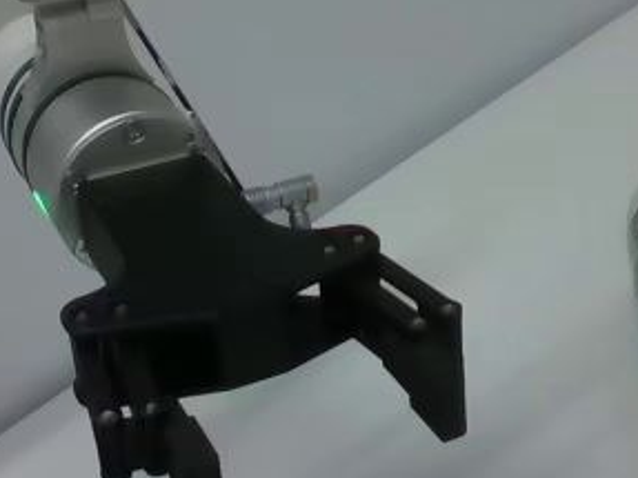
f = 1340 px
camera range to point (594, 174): 69.5 cm
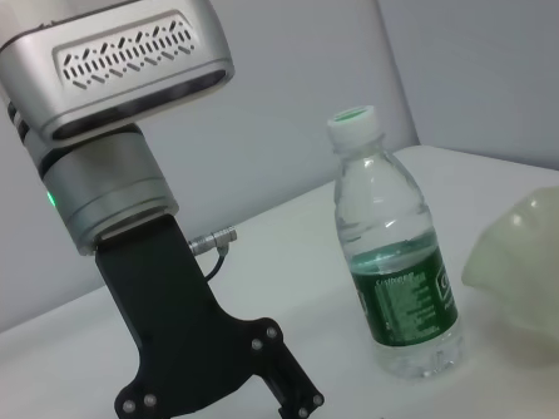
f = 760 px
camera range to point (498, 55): 76.4 cm
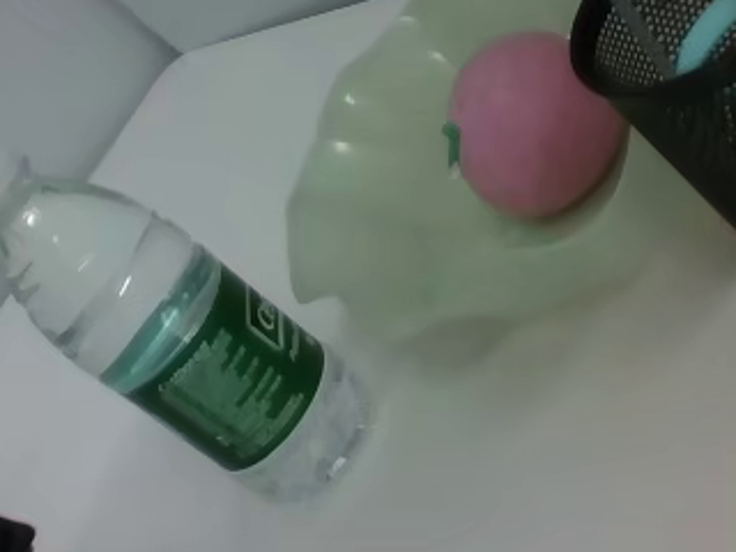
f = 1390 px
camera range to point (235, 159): 77.0 cm
